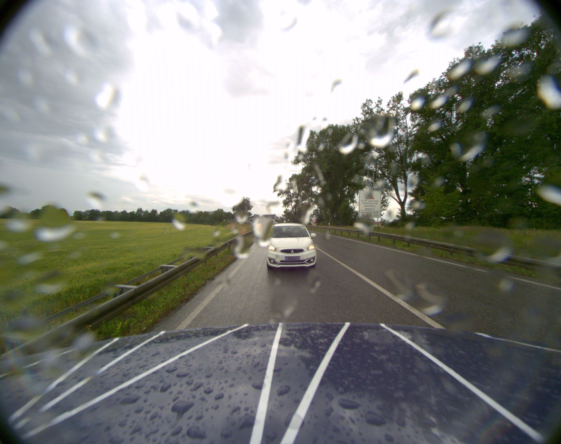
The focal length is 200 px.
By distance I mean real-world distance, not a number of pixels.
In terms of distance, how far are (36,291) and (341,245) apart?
13.8m

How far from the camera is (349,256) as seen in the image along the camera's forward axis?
9004 mm

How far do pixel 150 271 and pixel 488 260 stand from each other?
13.4 meters

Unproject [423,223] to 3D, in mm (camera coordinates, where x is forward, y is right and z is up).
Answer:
(38720, 27956, 99)

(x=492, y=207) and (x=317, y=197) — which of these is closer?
(x=492, y=207)

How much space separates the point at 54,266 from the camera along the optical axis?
1088 centimetres

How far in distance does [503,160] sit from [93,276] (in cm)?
4235

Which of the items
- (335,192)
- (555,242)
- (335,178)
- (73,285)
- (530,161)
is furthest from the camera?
(335,178)

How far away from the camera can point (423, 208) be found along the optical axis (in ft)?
62.5

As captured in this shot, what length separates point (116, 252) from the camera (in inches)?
619

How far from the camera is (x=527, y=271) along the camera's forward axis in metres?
5.12

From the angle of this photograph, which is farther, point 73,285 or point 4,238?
point 4,238

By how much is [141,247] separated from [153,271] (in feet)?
39.3

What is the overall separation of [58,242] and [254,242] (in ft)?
81.0

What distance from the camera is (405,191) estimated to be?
4591 centimetres

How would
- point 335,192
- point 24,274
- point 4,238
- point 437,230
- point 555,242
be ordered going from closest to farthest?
point 24,274, point 555,242, point 437,230, point 4,238, point 335,192

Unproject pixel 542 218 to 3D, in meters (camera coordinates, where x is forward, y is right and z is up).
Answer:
(22.82, 30.23, 0.68)

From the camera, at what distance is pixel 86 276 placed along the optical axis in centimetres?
855

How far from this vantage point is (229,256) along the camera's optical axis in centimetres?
901

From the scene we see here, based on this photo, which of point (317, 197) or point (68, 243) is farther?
point (317, 197)

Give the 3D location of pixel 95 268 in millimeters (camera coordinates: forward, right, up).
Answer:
(10430, -9867, -2334)

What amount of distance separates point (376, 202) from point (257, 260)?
1372 cm

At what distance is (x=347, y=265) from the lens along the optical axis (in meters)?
7.34
